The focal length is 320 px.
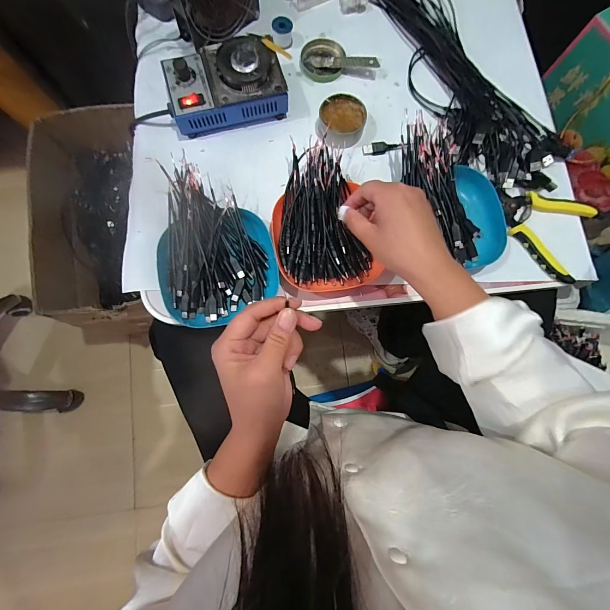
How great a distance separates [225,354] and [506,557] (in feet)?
0.727

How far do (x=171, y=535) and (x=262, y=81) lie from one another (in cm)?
52.3

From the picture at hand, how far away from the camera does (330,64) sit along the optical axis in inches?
18.43

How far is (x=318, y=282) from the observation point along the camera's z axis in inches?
15.72

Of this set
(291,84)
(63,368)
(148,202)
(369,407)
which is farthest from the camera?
(63,368)

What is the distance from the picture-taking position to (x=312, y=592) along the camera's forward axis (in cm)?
18.5

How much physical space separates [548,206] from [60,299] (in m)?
0.882

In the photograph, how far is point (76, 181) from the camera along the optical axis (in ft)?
2.483

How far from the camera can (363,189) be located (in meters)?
0.329

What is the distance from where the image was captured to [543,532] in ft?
0.592

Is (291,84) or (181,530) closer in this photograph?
(181,530)

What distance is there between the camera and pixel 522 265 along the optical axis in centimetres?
42.7

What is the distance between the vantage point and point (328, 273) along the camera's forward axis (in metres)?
0.398

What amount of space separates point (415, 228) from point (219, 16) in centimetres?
42.3

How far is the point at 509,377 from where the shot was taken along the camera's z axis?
28.7 cm

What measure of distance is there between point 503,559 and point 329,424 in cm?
18.5

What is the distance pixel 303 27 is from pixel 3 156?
3.856 feet

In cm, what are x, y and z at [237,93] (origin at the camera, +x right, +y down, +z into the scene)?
(-8.6, -26.9, 40.5)

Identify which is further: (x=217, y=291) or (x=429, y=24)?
(x=429, y=24)

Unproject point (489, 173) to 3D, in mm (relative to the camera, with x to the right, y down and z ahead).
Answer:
(258, -183, 444)

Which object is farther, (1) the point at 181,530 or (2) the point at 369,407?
(2) the point at 369,407

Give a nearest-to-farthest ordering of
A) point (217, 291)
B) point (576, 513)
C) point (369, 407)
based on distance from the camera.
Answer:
1. point (576, 513)
2. point (217, 291)
3. point (369, 407)

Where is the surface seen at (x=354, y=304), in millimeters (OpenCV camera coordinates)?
(64, 0, 405)
